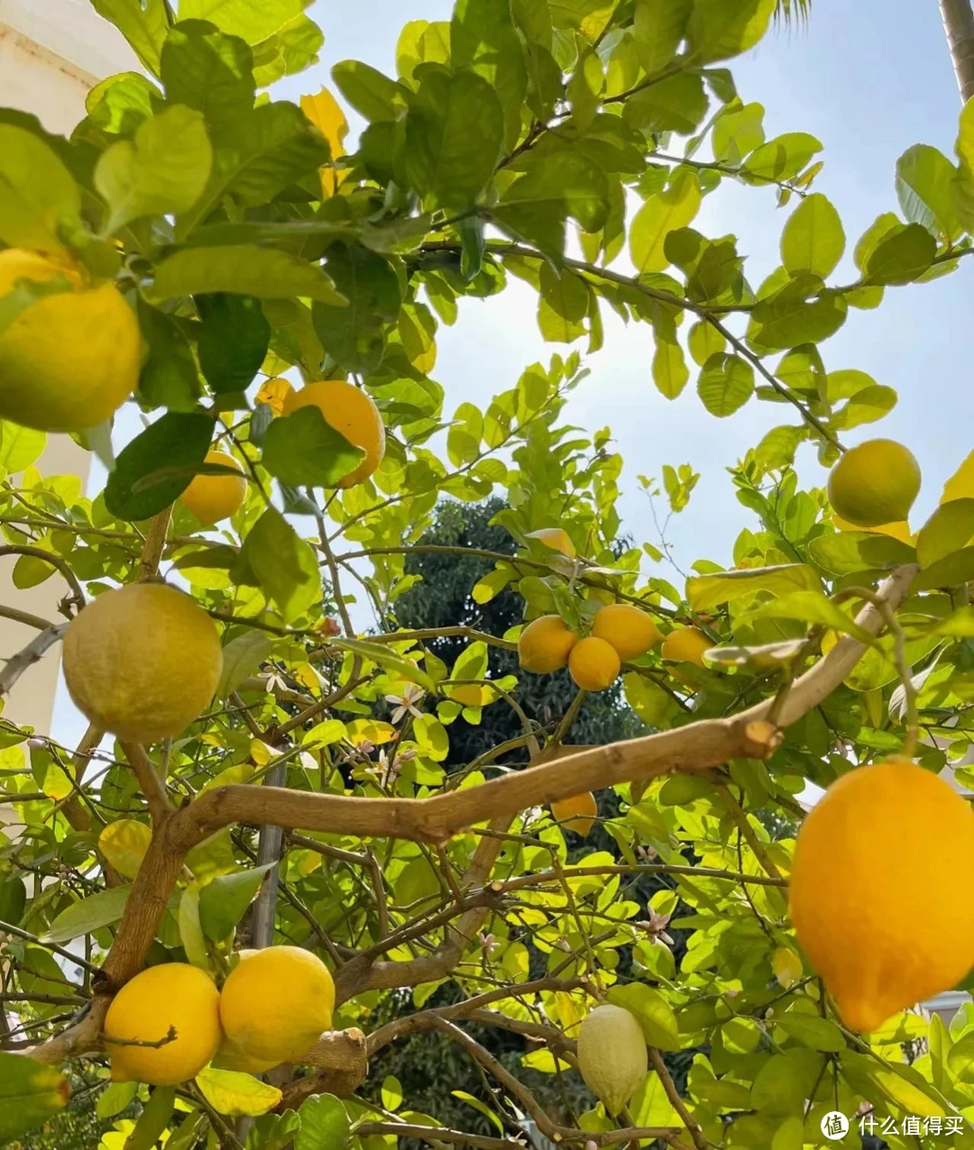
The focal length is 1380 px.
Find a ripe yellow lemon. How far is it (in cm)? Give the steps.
Position in the image: (142, 661)
Endpoints: (81, 709), (205, 612)
Span in pixels = √((205 - 81)² + (709 - 612)²) = 157 px
Physical span ≈ 7.4 cm
Distance from the camera = focal length × physical span / span in pixels = 1380 × 7.4 / 157 = 65.0 cm
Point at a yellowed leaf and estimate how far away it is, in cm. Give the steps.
Position in the image: (331, 132)
Endpoints: (321, 88), (336, 191)
Span in pixels = √((336 - 321)² + (191 - 88)²) = 104 px
Physical span ≈ 6.3 cm
Distance from the camera = focal length × physical span / span in pixels = 1380 × 6.3 / 104 = 83.6 cm
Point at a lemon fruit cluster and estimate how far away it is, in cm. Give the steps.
Position in the image: (216, 1017)
Endpoints: (106, 1041), (334, 990)
Span in pixels = √((334 - 106)² + (1041 - 990)²) = 234 px
Physical span ≈ 11.3 cm
Distance from the camera = focal length × physical span / span in pixels = 1380 × 11.3 / 234 = 66.6 cm
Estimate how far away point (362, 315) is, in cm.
68.2
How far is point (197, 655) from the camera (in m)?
0.65
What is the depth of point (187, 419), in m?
0.62
